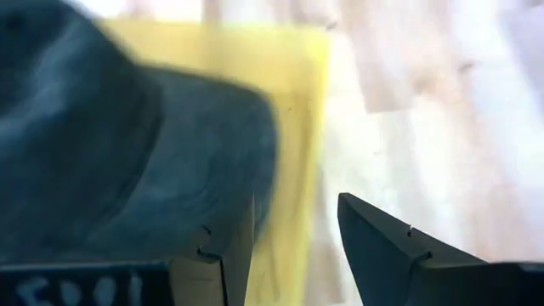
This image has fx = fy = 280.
> How far is it from the fingertips to the hat? (Unit: mm) Just the number.
147
